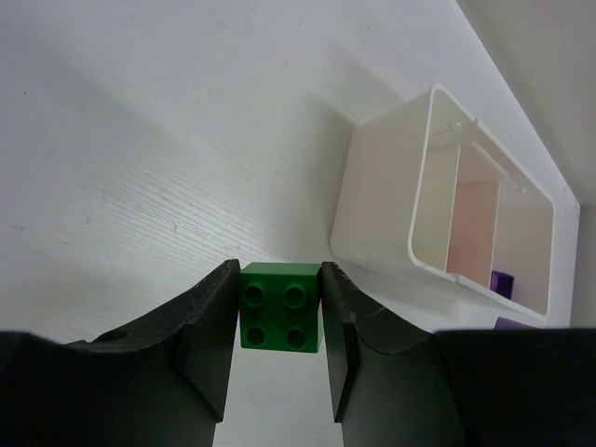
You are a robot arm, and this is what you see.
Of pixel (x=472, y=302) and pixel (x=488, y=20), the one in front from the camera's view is pixel (x=472, y=302).
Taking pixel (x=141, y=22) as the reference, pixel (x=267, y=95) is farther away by 6cm.
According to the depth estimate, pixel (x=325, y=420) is 31cm from the camera.
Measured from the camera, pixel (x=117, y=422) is 5cm away.
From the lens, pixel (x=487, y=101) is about 53cm away.
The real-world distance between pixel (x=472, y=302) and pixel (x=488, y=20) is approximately 41cm.
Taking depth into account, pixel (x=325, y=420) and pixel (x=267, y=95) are 27cm apart.
